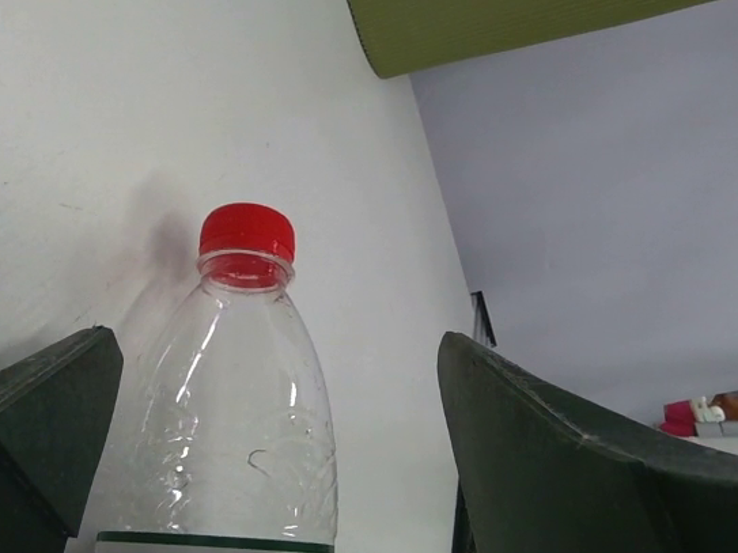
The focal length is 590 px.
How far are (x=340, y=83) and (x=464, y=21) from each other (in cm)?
12.3

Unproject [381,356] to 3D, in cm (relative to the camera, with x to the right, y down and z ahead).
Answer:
(0.7, 5.5, 41.1)

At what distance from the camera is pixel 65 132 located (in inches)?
6.58

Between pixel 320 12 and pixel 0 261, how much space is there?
32.6cm

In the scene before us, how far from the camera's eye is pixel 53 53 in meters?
0.167

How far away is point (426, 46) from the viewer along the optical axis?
494 mm

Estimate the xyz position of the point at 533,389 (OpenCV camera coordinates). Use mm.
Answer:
(28, 19, 105)

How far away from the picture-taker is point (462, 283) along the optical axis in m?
0.757

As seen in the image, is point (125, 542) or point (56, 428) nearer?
point (56, 428)

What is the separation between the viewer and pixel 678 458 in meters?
0.075

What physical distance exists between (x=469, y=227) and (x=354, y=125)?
38.7cm

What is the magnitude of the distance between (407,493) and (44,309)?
1.067ft

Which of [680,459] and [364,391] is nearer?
[680,459]

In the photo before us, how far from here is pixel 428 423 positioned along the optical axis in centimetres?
50.2

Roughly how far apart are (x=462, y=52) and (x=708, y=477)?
19.20 inches

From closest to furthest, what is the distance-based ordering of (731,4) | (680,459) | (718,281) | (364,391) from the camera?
1. (680,459)
2. (364,391)
3. (731,4)
4. (718,281)

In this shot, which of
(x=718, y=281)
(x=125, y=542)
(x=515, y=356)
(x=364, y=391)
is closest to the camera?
(x=125, y=542)

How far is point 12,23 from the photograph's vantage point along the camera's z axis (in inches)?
6.06

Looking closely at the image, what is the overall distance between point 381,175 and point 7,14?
34.8cm

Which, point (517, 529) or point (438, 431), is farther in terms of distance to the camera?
point (438, 431)

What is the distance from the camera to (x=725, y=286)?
818 mm

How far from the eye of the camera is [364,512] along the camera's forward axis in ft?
1.122

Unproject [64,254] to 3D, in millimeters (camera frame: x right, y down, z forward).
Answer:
(-88, -6, 160)
